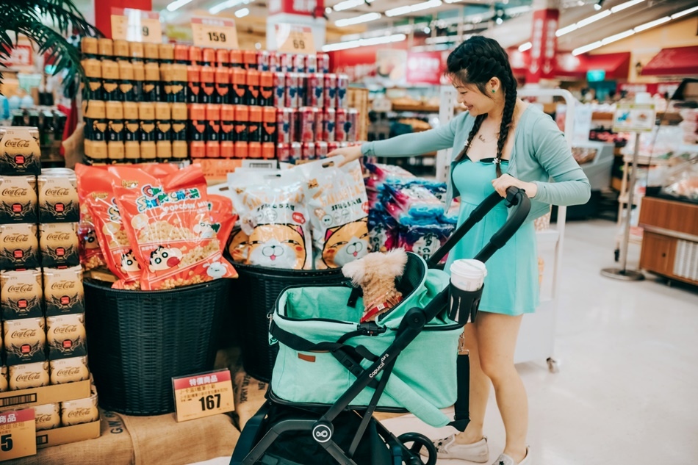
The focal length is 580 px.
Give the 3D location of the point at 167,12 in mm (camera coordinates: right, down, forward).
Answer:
(-6847, -8333, 21891)

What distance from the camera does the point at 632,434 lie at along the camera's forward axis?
2707 mm

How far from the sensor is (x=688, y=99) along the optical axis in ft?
20.1

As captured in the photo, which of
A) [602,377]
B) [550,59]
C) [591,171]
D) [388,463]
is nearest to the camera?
[388,463]

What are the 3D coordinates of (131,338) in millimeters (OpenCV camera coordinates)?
(-822, 400, 2191)

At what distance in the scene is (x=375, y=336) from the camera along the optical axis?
1.53 metres

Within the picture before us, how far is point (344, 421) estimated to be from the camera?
1737 millimetres

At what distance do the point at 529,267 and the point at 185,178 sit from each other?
4.52 feet

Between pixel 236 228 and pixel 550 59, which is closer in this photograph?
pixel 236 228

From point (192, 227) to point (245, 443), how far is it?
953 mm

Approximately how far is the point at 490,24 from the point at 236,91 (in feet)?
58.6

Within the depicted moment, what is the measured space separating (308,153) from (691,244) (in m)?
3.46

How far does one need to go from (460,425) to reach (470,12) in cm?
1865

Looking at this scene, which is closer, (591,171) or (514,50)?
(591,171)

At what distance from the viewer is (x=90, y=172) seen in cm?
232

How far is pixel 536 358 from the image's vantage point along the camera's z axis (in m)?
3.29

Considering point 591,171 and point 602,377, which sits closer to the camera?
point 602,377

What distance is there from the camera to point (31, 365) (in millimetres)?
2008

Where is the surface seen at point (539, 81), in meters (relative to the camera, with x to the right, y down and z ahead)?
(4.59, -3.65, 13.95)

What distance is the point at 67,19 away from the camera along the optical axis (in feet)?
9.37

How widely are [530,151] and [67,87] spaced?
2941 mm

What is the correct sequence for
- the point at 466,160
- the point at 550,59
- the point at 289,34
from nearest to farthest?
the point at 466,160
the point at 289,34
the point at 550,59

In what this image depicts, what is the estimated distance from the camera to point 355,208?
2557mm
